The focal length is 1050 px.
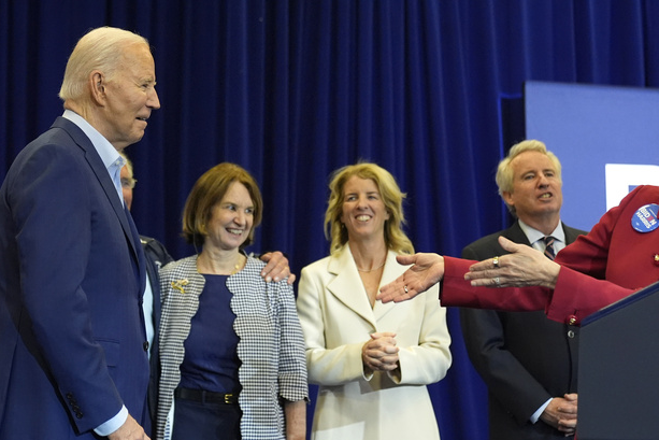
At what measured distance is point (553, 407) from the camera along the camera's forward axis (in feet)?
10.6

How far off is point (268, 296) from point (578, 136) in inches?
96.5

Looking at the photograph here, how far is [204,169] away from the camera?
5273 millimetres

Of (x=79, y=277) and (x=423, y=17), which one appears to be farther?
(x=423, y=17)

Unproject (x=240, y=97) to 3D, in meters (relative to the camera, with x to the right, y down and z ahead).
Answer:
(-0.44, -0.60, 5.10)

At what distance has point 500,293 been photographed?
6.67ft

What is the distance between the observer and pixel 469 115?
5.72 meters

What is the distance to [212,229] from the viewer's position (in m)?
3.25

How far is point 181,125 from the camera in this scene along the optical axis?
17.5ft

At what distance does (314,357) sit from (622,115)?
2615 millimetres

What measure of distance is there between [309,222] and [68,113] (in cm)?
309

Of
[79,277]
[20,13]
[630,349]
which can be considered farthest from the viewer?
[20,13]

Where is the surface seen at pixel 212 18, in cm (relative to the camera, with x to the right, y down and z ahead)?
(-60, -103, 536)

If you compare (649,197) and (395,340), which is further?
(395,340)

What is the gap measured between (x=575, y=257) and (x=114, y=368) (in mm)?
959

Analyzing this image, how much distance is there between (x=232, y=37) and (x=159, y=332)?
243 centimetres

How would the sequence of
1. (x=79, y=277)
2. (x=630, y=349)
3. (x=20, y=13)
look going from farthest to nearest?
1. (x=20, y=13)
2. (x=79, y=277)
3. (x=630, y=349)

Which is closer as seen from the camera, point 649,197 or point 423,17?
point 649,197

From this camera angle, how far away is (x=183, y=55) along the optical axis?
5367mm

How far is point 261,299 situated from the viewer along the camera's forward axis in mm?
3196

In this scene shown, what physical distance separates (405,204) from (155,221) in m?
1.32

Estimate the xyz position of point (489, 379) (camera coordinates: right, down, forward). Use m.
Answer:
(0.51, 0.51, 3.34)

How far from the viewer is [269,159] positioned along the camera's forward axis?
17.4ft
